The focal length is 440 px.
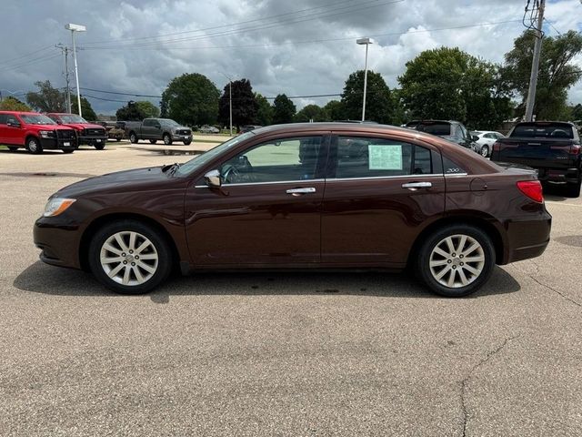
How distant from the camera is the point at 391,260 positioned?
424cm

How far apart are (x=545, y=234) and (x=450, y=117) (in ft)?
190

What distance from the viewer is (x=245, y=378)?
2.90 m

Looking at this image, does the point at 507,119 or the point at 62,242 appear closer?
the point at 62,242

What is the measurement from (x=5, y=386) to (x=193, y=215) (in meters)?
1.89

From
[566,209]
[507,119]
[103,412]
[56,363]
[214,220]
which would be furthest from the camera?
[507,119]

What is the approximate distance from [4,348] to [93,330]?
589 millimetres

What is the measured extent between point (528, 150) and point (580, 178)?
1.37 meters

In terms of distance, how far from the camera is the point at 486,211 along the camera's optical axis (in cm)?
414

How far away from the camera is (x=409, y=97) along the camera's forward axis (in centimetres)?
6594

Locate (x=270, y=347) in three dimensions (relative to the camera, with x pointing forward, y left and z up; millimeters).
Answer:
(3293, 151, -953)

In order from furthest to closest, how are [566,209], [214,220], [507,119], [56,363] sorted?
[507,119], [566,209], [214,220], [56,363]

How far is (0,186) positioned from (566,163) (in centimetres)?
1295

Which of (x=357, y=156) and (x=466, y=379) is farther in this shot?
(x=357, y=156)

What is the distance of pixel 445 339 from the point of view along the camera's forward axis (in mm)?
3469

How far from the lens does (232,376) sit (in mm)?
2914

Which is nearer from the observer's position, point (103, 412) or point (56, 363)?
point (103, 412)

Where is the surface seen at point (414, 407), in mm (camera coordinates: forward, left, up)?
(2629, -728, -1115)

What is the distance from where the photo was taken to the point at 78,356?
311 cm

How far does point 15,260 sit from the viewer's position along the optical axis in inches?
201

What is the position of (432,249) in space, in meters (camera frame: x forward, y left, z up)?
(4.20, -1.33, -0.30)

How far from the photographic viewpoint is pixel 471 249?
420 cm

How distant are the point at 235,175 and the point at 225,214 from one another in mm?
388
